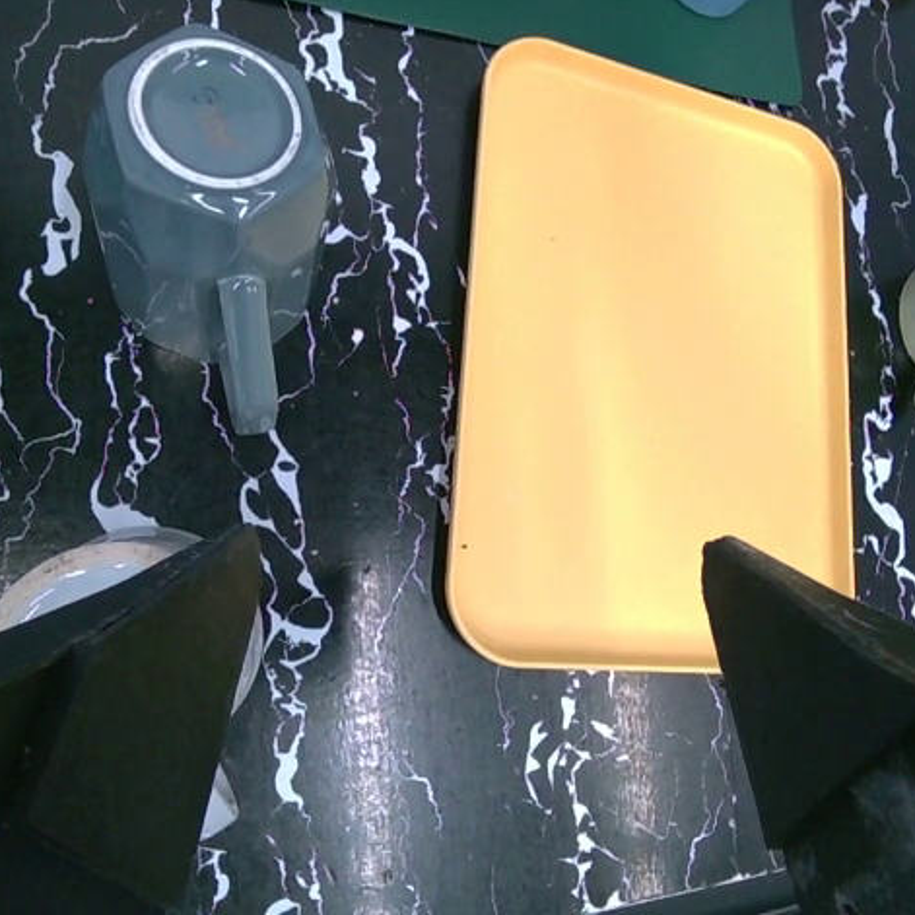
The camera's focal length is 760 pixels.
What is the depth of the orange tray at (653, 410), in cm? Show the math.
Actual size ≈ 30.8 cm
Opposite edges: (644, 668), (683, 87)
Size in the image = sqrt((683 - 644)^2 + (668 - 87)^2) = 582 px
Distance = focal length * actual size / size in the image = 760 * 30.8 / 582 = 40.2 cm
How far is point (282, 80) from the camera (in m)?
0.224
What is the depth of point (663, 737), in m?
0.357
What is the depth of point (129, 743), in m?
0.094
